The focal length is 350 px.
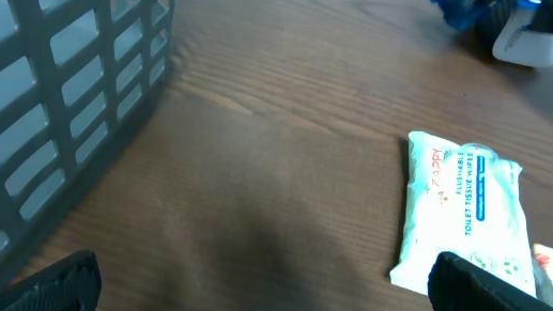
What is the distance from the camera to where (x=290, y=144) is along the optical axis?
28.0 cm

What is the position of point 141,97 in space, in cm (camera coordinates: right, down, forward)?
(-9.1, -3.9, 23.0)

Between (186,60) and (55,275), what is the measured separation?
10.66 inches

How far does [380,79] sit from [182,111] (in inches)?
8.05

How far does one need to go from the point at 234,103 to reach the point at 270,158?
0.064 meters

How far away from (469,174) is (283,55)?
0.671 feet

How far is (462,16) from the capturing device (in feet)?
1.228

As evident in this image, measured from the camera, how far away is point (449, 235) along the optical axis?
224 millimetres

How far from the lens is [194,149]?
25.9 cm

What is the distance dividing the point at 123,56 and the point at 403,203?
21.6 centimetres

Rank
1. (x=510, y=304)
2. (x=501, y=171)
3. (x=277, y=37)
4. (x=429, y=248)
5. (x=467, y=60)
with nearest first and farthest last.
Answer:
(x=510, y=304)
(x=429, y=248)
(x=501, y=171)
(x=277, y=37)
(x=467, y=60)

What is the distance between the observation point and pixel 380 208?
0.259 metres

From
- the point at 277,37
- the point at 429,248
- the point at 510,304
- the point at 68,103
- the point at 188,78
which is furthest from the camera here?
the point at 277,37

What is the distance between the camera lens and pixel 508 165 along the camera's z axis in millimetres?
242

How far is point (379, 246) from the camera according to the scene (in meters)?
0.239

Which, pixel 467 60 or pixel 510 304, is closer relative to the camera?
pixel 510 304

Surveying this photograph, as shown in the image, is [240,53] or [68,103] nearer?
[68,103]

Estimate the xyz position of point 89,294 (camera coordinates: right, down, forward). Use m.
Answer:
(-0.052, 0.039, 0.094)

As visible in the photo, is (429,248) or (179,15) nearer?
(429,248)

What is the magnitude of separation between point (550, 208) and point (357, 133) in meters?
0.167

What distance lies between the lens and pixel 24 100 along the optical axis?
120 millimetres

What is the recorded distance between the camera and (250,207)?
238 millimetres

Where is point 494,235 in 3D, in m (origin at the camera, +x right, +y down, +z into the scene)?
(0.134, 0.049, 0.219)
